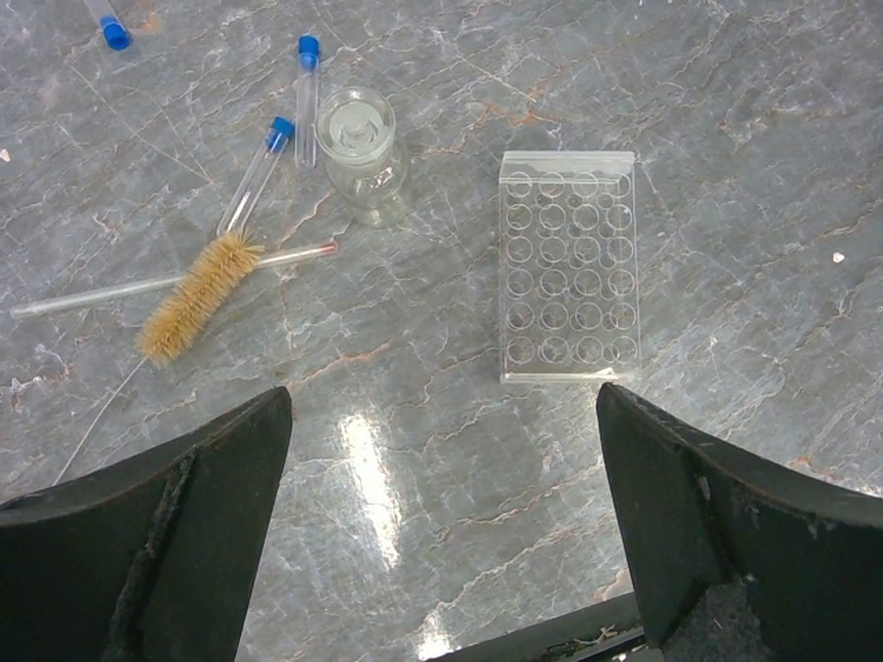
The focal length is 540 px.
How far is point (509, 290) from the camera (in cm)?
31.0
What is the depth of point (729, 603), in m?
0.081
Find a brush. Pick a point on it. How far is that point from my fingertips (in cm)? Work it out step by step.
Where the fingertips would meet: pixel (443, 400), depth ≈ 14.9 cm
Brush: pixel (231, 255), depth ≈ 31.4 cm
Forward = object depth − fingertip depth = 31.4 − 14.9 = 16.5 cm
Right of the fingertips ≈ -12.5 cm
Down from the fingertips ≈ -6.4 cm
Distance = √(forward² + right² + down²) = √(16.5² + (-12.5)² + (-6.4)²) = 21.7 cm
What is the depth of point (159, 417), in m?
0.325
